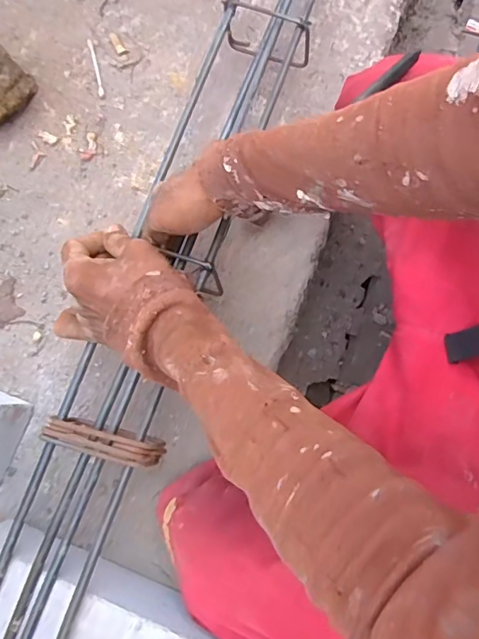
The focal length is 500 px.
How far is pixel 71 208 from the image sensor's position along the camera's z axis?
1.835 ft

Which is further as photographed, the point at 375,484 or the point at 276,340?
the point at 276,340

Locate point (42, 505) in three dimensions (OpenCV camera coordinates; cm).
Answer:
(-18.2, 17.2, 51.2)

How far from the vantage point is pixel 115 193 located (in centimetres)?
55.6

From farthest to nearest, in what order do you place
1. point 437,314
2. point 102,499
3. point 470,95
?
point 102,499
point 437,314
point 470,95

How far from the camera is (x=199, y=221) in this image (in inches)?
15.08

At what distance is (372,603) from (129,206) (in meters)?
0.438

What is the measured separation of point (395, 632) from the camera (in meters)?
0.232

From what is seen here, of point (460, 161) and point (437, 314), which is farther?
point (437, 314)

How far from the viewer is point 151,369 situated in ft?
1.328

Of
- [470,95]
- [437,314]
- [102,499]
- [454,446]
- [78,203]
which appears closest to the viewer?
[470,95]

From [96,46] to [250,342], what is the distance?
0.397 metres

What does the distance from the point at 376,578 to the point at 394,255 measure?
0.957ft

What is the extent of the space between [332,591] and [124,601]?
235 mm

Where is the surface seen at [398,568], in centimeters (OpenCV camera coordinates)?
(7.9, 12.1, 25.2)

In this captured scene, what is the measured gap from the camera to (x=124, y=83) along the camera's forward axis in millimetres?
576

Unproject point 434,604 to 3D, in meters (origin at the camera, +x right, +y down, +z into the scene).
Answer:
(0.088, 0.126, 0.229)

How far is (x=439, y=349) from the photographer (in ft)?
1.381

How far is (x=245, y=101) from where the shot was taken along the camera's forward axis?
48.1 cm

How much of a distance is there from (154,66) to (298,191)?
34.7 cm

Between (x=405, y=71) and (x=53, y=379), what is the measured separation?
1.494 feet

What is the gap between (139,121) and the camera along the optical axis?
0.566 metres
